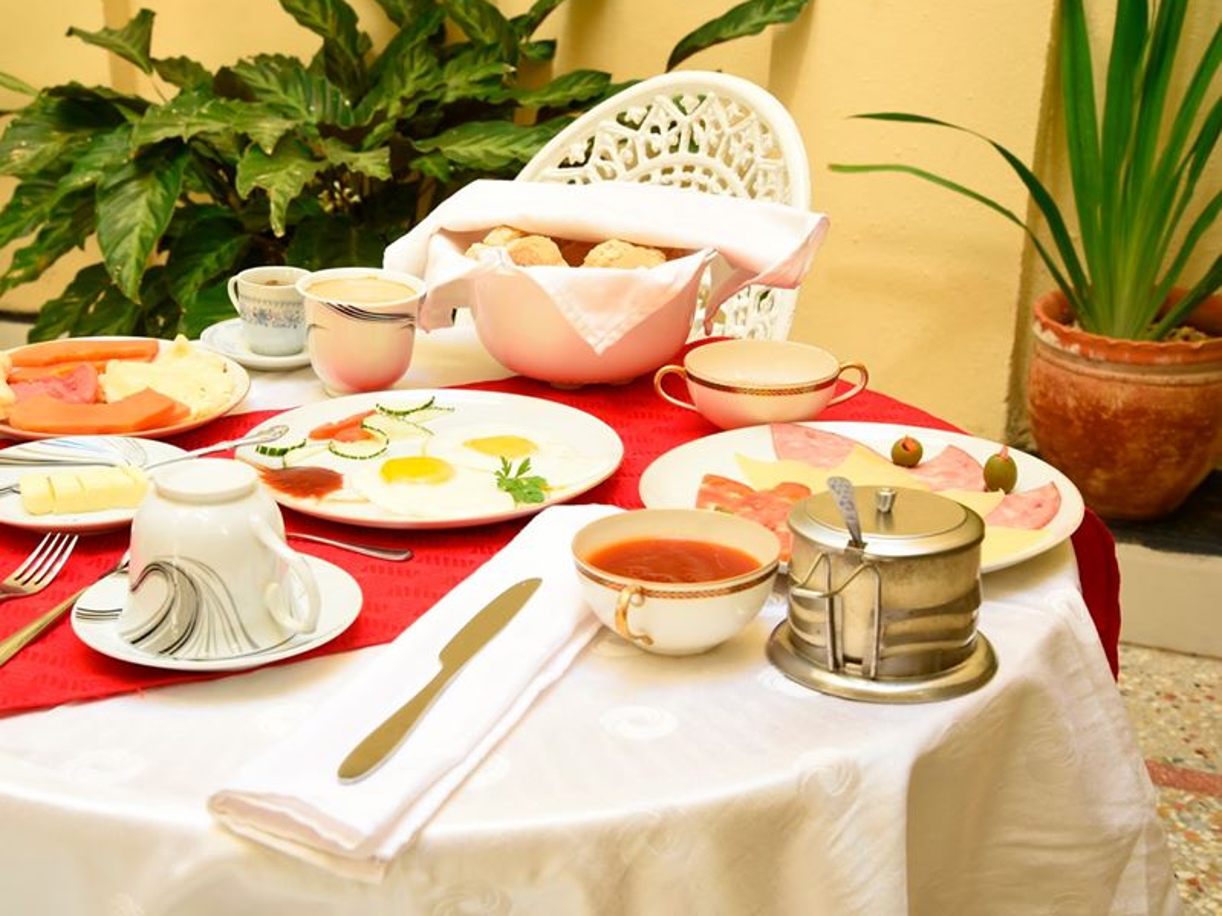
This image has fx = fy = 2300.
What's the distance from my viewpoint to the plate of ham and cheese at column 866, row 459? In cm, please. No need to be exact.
Somewhere near 139 centimetres.
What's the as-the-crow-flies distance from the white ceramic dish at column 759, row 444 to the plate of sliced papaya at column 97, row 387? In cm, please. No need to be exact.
Estimated: 44 centimetres.
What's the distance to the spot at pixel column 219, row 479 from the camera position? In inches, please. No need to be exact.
About 46 inches.
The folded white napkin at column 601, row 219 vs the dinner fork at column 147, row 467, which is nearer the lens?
The dinner fork is the nearer one.
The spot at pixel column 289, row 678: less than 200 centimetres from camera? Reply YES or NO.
YES.
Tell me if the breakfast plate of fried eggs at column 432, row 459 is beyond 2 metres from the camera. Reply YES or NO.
NO.
